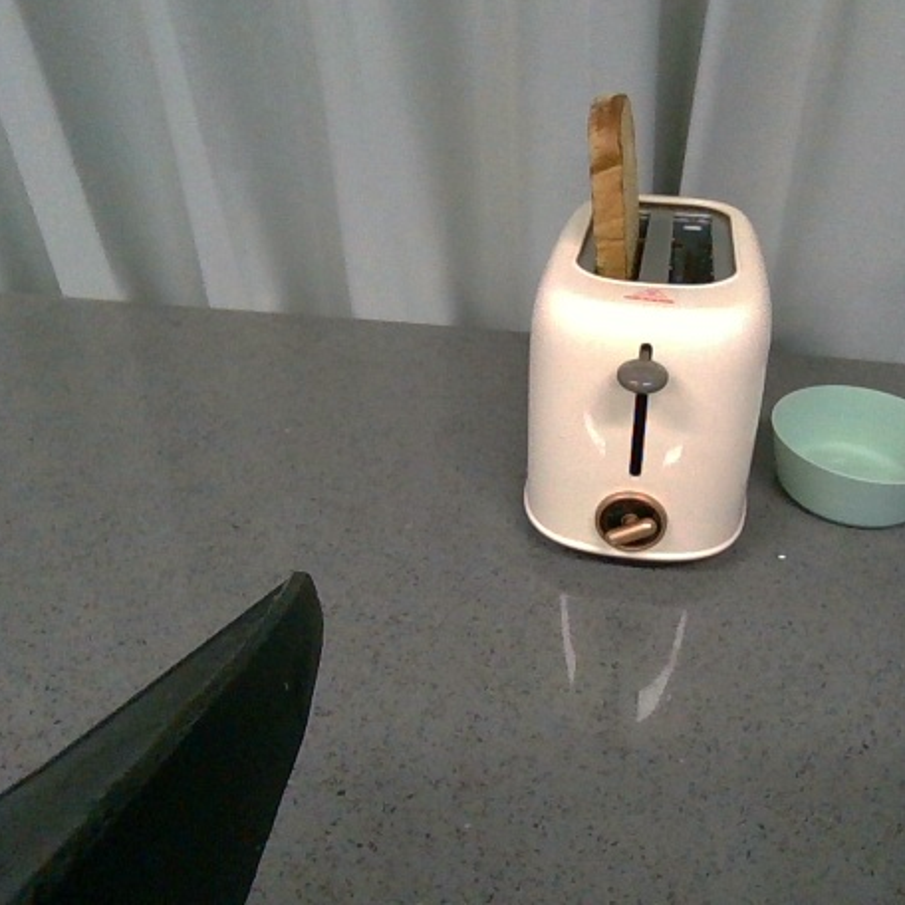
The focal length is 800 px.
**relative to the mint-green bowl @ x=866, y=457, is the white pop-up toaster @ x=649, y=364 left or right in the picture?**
left

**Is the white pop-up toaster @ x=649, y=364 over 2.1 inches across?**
Yes

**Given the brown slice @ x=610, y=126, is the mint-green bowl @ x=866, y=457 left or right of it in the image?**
right

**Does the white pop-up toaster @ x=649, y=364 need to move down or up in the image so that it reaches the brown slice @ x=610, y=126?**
up

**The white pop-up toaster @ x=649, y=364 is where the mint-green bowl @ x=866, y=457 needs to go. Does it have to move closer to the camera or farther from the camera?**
closer

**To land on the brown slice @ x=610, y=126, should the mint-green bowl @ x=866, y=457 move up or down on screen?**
up

